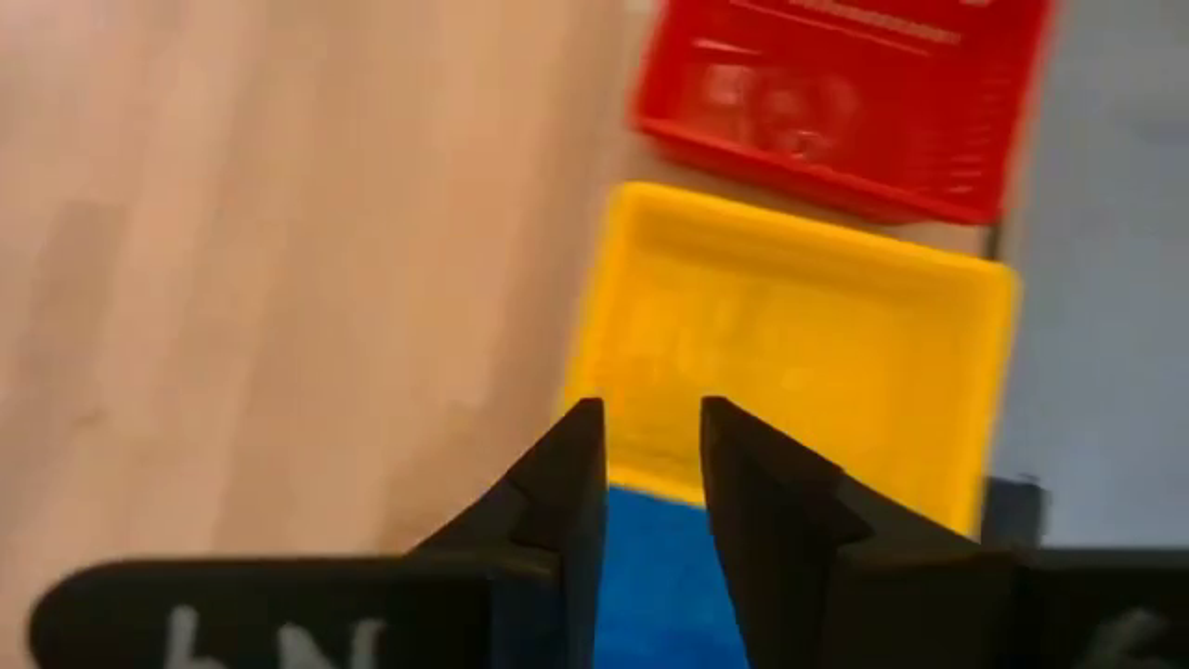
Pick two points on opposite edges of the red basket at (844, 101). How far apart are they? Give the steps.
Actual span ≈ 15.8 cm
Opposite edges: (634, 112), (1020, 112)
Apparent span = 1020 − 634 = 386 px
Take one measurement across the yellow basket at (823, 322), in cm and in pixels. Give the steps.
Actual span ≈ 16.1 cm
Opposite edges: (581, 322), (992, 416)
Apparent span = √((992 − 581)² + (416 − 322)²) = 422 px
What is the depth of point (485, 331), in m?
0.349
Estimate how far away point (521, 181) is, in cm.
35.7
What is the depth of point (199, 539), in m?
0.343
